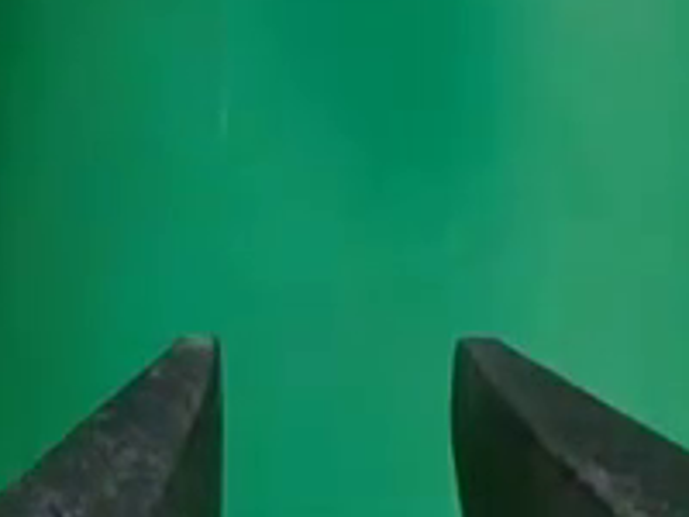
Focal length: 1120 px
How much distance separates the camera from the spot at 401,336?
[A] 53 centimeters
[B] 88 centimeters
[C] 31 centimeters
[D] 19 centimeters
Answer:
[C]
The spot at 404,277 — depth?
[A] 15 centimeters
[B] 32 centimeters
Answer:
[B]
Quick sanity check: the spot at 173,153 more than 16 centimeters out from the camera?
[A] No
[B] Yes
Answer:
[B]
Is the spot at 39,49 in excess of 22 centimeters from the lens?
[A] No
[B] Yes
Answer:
[B]
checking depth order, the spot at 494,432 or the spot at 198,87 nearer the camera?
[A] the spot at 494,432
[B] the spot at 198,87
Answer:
[A]
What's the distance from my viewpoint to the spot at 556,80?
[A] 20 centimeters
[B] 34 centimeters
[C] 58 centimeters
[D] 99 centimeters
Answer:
[B]
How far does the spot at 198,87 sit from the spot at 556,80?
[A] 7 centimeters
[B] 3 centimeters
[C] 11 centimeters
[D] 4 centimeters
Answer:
[C]
